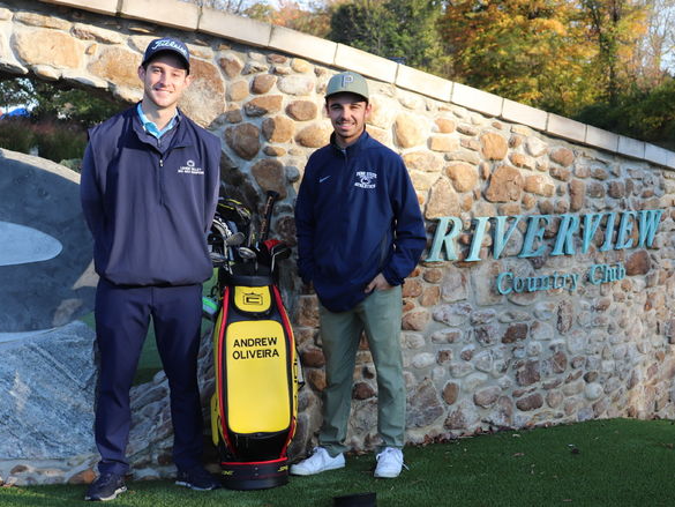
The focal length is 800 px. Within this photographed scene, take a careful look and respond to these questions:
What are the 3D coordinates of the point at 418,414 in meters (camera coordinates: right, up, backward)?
(0.51, -1.01, -5.05)

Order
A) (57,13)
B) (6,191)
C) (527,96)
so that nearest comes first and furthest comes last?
(57,13) → (6,191) → (527,96)

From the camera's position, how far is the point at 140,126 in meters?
3.77

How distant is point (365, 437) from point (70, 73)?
2.72m

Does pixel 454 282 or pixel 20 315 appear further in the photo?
pixel 20 315

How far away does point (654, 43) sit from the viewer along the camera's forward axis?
123 ft

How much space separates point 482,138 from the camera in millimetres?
5156

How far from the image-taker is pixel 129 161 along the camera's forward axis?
3.75 meters

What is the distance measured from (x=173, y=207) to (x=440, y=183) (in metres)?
1.87

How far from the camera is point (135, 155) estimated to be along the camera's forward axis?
3.76 metres

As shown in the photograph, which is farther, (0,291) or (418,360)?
(0,291)

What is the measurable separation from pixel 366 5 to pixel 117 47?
28688 mm

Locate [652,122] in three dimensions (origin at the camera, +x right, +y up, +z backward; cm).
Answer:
(1179, 488, -2951)

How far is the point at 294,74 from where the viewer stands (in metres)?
4.68

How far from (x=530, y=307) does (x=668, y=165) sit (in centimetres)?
194

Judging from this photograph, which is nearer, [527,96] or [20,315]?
[20,315]

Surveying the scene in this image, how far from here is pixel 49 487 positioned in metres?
4.15

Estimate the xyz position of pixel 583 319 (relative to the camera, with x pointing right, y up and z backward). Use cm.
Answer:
(180, -48, -580)

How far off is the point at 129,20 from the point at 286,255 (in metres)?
1.59

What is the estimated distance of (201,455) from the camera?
4124mm

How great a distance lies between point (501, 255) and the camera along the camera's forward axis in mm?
5317

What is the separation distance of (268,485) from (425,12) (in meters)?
29.8

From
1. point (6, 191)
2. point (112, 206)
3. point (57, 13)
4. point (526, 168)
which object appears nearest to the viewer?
point (112, 206)
